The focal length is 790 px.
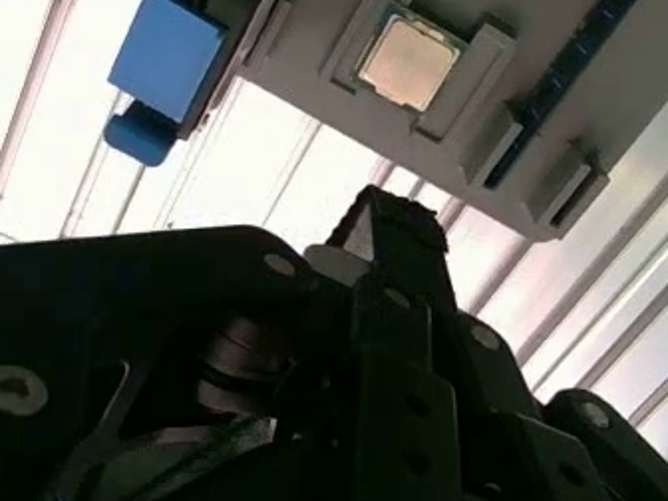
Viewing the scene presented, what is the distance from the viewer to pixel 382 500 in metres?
0.075

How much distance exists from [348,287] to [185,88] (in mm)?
90

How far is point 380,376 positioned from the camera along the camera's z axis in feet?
0.309

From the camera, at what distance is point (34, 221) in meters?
0.399

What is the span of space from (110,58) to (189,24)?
0.184 metres

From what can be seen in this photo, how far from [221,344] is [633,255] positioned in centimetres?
32.7

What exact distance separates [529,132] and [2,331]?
282 millimetres

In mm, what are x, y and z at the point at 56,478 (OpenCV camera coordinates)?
(-25, 21, 71)

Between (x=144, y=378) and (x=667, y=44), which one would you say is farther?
(x=667, y=44)

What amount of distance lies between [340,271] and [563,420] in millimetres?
43

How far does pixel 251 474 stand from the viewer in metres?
0.081

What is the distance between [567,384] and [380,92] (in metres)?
0.199

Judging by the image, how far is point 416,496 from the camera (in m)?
0.078

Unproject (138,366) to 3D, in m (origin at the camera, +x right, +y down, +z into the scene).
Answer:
(-0.024, 0.014, 0.097)

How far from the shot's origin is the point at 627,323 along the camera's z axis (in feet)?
1.339

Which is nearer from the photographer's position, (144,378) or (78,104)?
(144,378)

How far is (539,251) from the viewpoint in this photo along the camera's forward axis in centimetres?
39.2

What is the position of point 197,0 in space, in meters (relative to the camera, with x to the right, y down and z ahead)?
(-0.032, -0.059, 0.190)

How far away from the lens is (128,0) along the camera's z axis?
0.345 meters

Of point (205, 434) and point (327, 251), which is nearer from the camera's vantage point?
point (205, 434)

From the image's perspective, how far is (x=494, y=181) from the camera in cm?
34.1

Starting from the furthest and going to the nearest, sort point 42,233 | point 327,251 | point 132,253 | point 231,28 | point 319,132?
point 42,233 > point 319,132 > point 231,28 > point 327,251 > point 132,253

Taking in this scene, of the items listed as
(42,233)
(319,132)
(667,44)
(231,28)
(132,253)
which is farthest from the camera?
(42,233)
